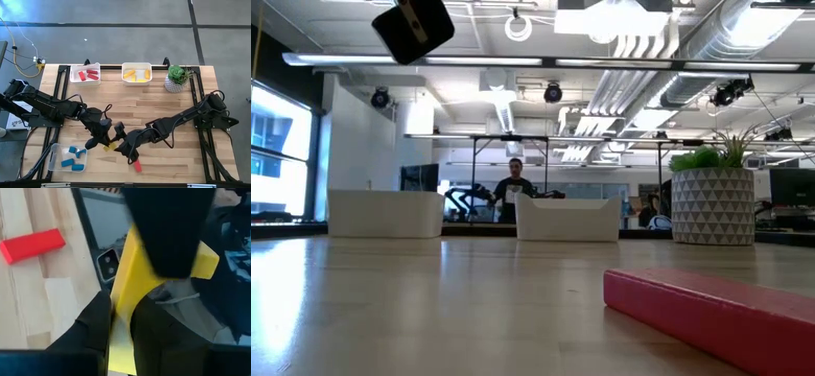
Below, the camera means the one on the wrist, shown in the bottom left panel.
Input: Longest side of the red block located at (31, 244) — how long? In inches, please. No need to be exact. Leave out the unit.
Output: 4
Input: check: width of the red block located at (31, 244) < 2 inches?
Output: Yes
Input: Let me know the depth of the red block located at (31, 244). In inches, please. No need to be exact. Leave out the unit.
Output: 13
